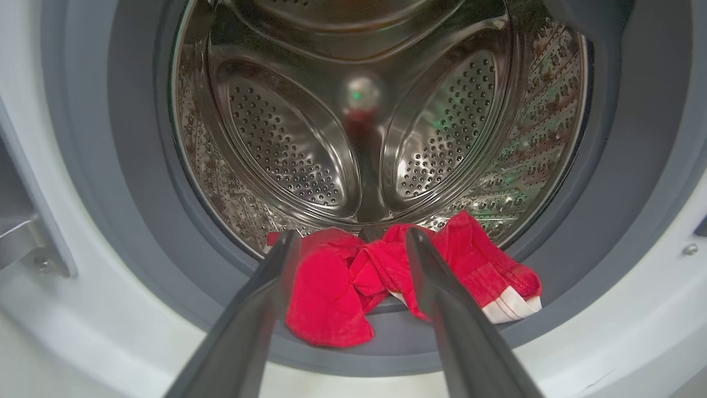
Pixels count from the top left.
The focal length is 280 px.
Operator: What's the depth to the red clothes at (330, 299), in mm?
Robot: It's about 225 millimeters away.
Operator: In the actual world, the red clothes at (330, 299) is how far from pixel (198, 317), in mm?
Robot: About 95 millimeters.
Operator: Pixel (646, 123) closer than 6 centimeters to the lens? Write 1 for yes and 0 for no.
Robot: 0
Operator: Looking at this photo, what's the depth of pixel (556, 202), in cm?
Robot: Depth: 19.4 centimeters.
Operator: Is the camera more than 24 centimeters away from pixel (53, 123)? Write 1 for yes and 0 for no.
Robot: 0
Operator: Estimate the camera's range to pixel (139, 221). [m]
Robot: It's about 0.154 meters away.
